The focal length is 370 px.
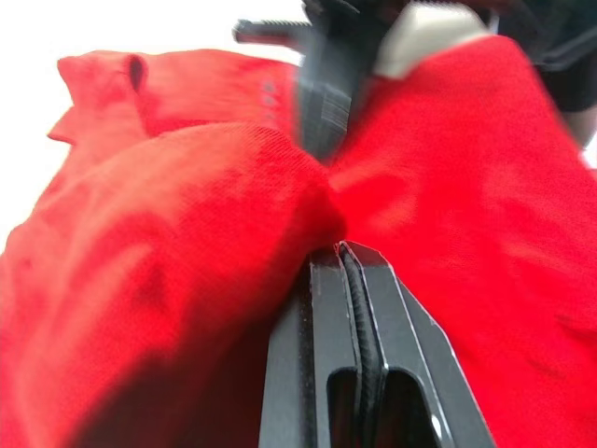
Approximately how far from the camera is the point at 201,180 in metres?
0.06

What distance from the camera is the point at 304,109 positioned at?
138 mm

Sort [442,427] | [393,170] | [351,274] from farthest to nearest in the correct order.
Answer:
[393,170] → [351,274] → [442,427]

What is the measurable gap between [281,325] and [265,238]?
0.049 ft

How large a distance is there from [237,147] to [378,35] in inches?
4.00

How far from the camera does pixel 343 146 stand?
0.14 metres

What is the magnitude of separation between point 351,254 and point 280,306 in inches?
0.76

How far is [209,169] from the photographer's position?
0.07 meters

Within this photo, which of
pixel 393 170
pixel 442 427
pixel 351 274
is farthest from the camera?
pixel 393 170

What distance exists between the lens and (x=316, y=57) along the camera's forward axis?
0.14 metres

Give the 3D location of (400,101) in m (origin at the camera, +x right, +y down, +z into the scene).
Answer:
(0.040, -0.048, 0.144)

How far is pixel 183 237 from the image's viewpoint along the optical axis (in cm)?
6.0

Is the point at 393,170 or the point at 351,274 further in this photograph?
the point at 393,170

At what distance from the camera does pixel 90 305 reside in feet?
0.20

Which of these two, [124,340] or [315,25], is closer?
[124,340]

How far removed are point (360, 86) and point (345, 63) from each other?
11mm

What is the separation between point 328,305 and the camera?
6.4 centimetres

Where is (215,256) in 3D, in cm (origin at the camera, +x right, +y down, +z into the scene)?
(-1.4, 0.6, 6.1)

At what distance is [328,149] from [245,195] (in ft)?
0.26

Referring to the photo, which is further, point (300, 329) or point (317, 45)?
point (317, 45)

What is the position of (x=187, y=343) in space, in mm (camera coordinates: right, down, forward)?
(-18, 20, 60)

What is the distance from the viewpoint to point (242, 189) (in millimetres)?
65
